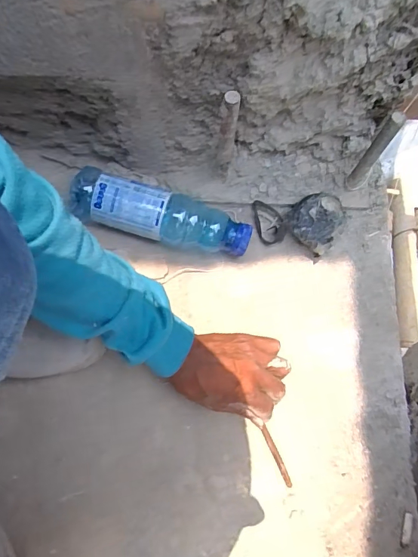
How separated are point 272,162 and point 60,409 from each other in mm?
394

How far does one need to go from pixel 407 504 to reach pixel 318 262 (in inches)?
11.32

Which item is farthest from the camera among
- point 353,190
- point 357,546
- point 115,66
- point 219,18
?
point 353,190

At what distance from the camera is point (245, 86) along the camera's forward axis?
0.413m

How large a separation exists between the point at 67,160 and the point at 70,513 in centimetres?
41.8

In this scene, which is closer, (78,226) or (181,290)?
(78,226)

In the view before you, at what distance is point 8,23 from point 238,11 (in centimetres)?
18.1

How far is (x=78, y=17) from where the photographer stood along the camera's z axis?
32.4 centimetres

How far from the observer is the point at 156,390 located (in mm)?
487

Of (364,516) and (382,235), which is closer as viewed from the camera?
(364,516)

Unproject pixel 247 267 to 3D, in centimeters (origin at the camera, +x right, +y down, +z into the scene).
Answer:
(4.9, -1.4, 53.4)

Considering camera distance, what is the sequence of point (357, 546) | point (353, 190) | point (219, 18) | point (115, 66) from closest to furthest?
point (219, 18) < point (115, 66) < point (357, 546) < point (353, 190)

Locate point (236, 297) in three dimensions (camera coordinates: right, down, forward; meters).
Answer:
(0.034, 0.024, 0.527)

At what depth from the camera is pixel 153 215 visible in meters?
0.490

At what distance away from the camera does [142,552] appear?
0.446 m

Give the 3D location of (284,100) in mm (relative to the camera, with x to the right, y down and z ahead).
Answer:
(79, -185, 438)

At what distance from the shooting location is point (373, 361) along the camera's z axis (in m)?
0.504

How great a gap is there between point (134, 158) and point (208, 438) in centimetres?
34.4

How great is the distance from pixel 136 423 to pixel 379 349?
299 millimetres

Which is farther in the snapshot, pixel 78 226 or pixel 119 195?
pixel 119 195

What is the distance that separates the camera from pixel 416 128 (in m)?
1.681

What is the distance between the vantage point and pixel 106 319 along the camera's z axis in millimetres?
371

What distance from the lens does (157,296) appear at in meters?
0.405
